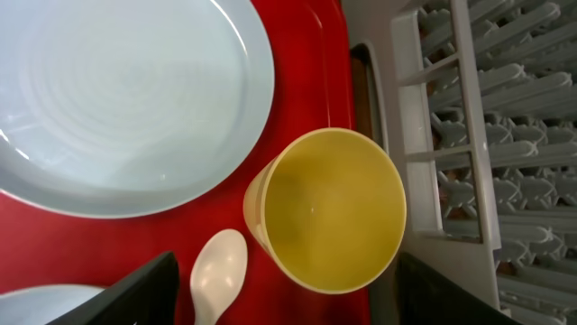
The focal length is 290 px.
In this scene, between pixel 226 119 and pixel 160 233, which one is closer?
pixel 160 233

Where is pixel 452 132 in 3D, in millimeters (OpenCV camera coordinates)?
(143, -27, 255)

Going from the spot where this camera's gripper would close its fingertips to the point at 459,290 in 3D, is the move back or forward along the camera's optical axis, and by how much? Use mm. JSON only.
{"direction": "back", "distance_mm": 27}

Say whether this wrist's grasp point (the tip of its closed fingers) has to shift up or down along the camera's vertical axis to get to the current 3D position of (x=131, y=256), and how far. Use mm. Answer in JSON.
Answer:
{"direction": "down", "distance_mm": 22}

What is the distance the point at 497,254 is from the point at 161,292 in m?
0.156

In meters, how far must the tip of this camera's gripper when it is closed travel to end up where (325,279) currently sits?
0.056

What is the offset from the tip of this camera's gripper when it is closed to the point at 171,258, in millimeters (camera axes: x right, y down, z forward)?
(-36, -4, -4)

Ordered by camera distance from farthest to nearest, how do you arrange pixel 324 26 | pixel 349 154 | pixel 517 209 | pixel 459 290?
pixel 517 209
pixel 324 26
pixel 349 154
pixel 459 290

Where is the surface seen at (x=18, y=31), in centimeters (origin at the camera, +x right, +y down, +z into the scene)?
(-15.5, -7.6, 16.6)

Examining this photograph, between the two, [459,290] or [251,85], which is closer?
[459,290]

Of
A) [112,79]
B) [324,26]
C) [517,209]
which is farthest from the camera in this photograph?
[517,209]

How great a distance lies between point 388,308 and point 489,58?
0.855 feet

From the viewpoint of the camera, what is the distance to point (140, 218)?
0.586ft

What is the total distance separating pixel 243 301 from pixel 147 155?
4.47 inches

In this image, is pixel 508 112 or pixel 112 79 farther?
pixel 508 112

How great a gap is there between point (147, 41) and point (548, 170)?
397 mm

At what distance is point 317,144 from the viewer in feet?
0.498

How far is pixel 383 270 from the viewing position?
138 mm

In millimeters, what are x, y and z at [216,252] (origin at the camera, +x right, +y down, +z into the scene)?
(-45, 56, 183)

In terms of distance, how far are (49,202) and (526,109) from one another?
381 mm

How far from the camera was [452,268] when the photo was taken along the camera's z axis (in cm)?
16.4

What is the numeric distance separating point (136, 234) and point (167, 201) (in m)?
0.030

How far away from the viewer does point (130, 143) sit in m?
0.180

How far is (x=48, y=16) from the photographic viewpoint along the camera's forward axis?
0.173 m

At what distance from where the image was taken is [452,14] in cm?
16.6

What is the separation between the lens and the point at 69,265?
0.163 m

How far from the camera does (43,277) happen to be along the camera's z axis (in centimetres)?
15.9
